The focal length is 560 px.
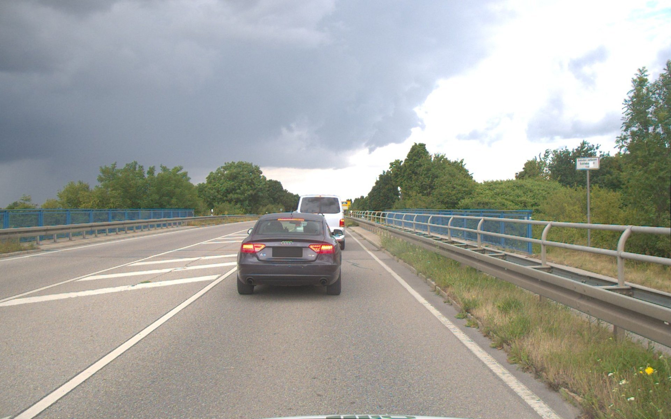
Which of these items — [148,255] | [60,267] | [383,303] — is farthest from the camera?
[148,255]

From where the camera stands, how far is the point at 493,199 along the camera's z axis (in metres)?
48.5

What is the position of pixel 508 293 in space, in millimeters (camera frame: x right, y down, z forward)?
(2357, 1168, 7945)

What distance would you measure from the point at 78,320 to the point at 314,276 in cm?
344

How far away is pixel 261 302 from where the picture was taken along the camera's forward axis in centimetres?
905

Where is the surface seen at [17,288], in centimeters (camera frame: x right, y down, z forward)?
(-590, 144, 1028)

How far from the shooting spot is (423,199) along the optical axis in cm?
5078

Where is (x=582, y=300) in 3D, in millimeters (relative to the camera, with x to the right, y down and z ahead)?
(2517, 937, 5890)

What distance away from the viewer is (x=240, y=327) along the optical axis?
7.19m

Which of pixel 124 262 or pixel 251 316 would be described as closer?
pixel 251 316

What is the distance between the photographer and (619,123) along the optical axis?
1502 centimetres

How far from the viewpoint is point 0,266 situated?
46.8 feet

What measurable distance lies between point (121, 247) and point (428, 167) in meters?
35.4

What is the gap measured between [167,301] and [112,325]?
185 centimetres

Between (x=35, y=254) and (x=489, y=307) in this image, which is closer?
(x=489, y=307)

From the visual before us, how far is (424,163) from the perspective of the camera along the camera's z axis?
52580mm

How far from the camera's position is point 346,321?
25.3ft

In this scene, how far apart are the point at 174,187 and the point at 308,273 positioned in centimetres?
3982

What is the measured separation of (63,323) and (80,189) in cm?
4023

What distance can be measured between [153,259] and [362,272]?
21.5ft

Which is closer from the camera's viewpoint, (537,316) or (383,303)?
(537,316)

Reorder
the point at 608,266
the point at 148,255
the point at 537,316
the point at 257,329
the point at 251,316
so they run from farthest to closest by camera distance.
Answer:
the point at 148,255 > the point at 608,266 > the point at 251,316 > the point at 257,329 > the point at 537,316

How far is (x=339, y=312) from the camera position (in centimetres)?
826
